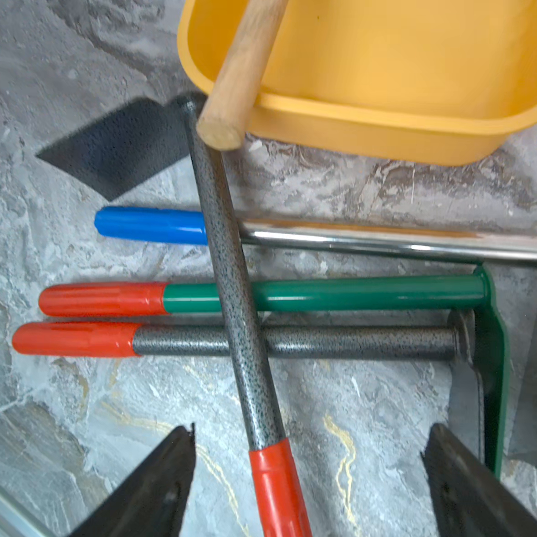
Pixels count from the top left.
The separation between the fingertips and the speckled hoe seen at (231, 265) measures 13.4 centimeters.
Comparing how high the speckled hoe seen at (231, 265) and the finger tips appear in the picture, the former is higher.
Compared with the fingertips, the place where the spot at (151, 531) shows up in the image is lower.
